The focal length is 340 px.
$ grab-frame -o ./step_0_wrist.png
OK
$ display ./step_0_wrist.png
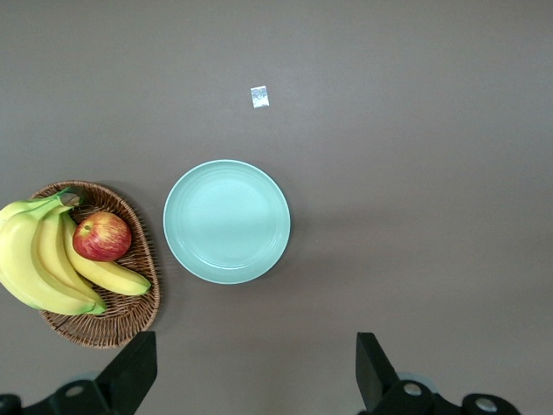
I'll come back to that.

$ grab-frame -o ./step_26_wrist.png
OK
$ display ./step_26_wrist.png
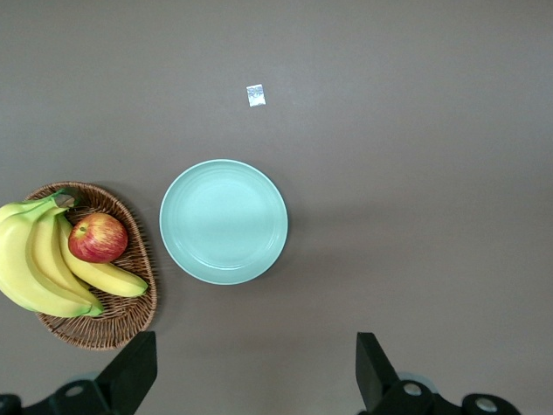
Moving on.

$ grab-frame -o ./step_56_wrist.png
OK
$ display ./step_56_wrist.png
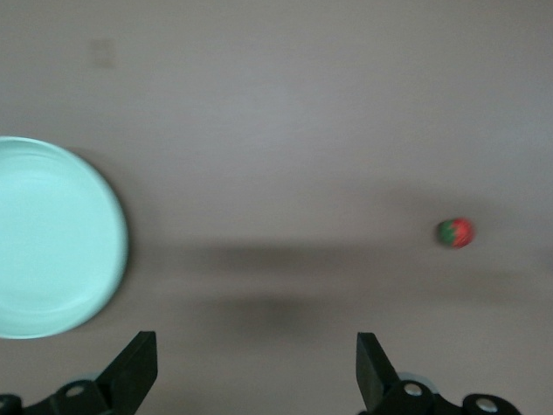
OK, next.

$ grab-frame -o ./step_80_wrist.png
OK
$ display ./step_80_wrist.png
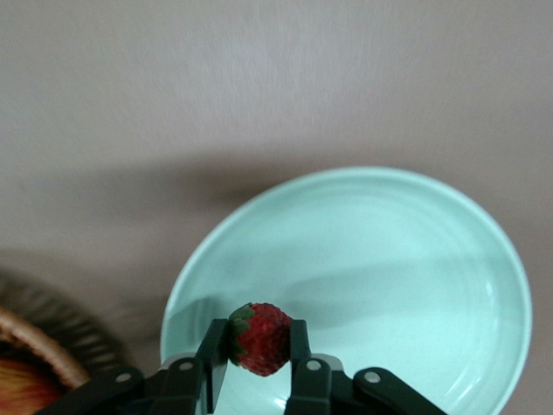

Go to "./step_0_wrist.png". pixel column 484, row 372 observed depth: 0.588 metres.
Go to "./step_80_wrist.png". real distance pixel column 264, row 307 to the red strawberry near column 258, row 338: 0.018 metres.
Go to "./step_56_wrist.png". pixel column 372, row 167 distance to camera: 0.363 metres.
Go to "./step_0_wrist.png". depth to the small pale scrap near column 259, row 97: 0.518 metres.
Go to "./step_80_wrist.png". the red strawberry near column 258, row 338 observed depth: 0.148 metres.
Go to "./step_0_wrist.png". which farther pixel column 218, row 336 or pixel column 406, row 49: Pixel column 218, row 336.
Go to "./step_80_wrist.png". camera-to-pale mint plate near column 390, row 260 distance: 0.190 metres.
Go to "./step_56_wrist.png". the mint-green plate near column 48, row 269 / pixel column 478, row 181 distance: 0.471 metres.
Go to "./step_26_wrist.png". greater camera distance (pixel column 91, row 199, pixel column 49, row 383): Pixel column 49, row 383.
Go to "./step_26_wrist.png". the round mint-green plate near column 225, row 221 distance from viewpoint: 0.541 metres.
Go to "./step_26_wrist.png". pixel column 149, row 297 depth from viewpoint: 0.541 metres.
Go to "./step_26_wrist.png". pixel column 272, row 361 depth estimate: 0.588 metres.
